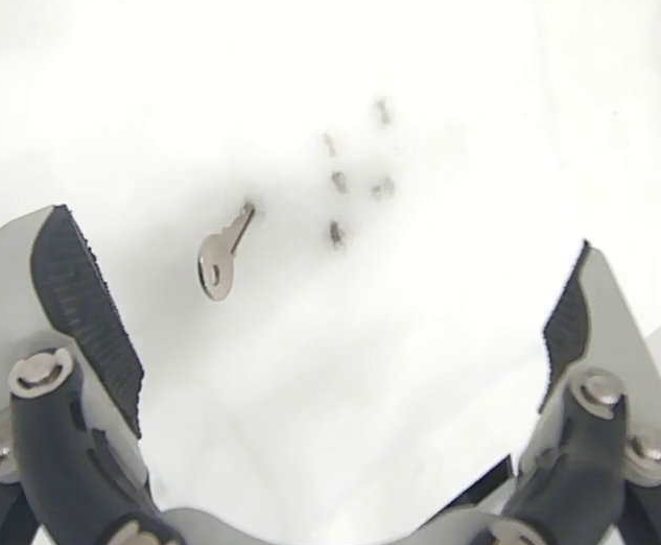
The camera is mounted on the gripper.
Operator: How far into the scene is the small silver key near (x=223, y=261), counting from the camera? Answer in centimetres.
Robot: 16.2 cm
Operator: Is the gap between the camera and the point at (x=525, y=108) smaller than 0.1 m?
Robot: no
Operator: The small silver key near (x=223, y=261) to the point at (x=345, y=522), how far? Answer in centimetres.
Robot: 14.2 cm
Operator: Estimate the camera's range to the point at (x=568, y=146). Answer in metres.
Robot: 0.222 m
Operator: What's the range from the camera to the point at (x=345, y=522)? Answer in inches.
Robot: 9.2 in
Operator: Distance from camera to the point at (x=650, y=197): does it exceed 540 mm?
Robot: no
